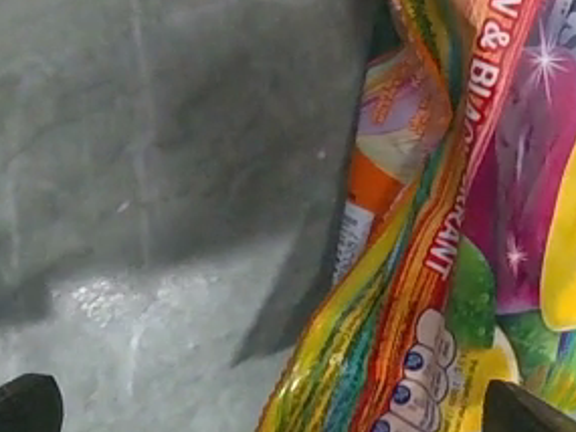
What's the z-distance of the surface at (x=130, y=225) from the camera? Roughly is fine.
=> 165 mm.
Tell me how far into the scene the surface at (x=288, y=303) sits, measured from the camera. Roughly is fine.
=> 182 mm.
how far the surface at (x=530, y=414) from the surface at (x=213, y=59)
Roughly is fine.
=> 89 mm.
